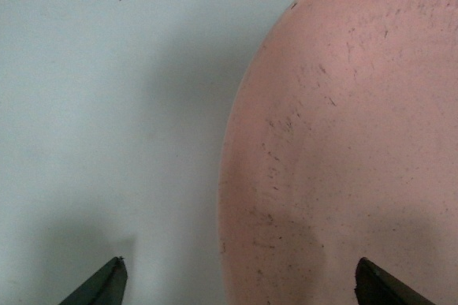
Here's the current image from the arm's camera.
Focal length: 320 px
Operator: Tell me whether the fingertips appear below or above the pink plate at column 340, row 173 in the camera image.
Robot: below
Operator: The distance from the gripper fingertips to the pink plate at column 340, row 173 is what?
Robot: 55 millimeters
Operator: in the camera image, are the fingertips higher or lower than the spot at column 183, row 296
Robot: higher
